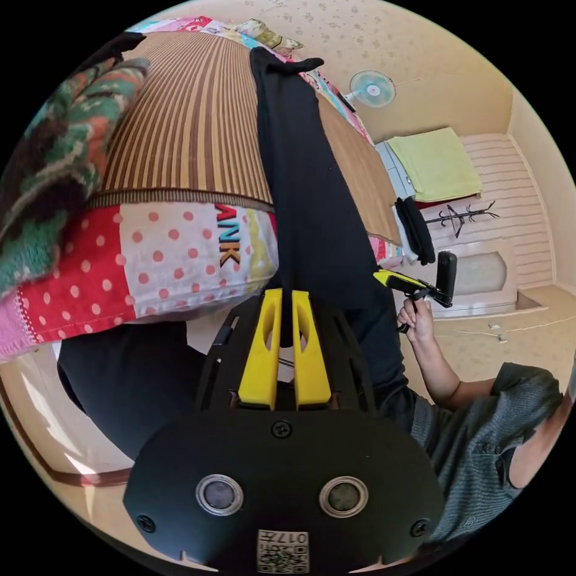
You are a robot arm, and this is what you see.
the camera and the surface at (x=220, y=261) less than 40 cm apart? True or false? true
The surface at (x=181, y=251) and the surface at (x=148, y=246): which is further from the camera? the surface at (x=181, y=251)
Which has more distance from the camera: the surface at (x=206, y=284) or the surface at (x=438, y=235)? the surface at (x=438, y=235)
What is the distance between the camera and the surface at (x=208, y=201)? 16.1 cm
